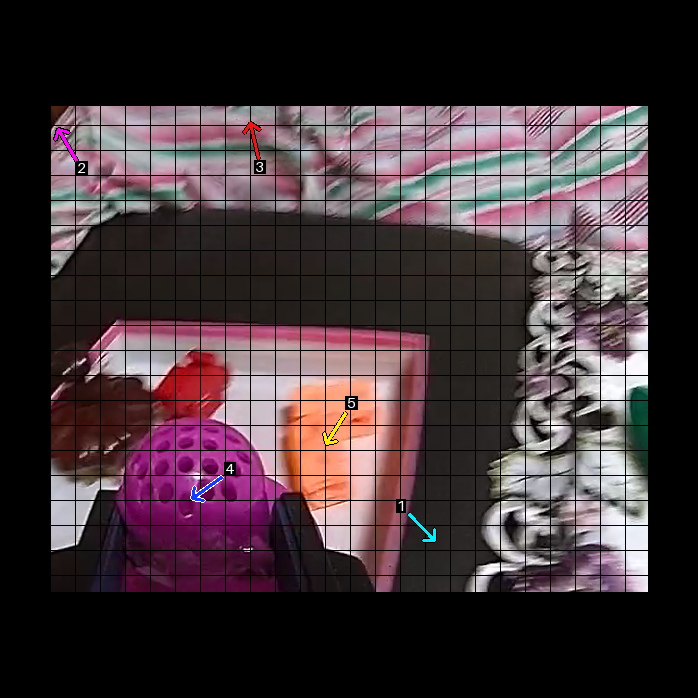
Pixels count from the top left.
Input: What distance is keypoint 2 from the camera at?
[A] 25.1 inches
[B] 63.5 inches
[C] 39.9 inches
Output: A
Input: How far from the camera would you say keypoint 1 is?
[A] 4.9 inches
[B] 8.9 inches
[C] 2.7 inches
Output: B
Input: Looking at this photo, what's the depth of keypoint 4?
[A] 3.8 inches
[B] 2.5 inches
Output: A
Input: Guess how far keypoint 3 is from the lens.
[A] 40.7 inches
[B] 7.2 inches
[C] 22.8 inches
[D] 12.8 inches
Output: C
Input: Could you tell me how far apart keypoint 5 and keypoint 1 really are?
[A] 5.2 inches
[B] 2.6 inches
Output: B
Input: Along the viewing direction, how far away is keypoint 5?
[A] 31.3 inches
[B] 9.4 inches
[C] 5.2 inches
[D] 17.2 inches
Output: B
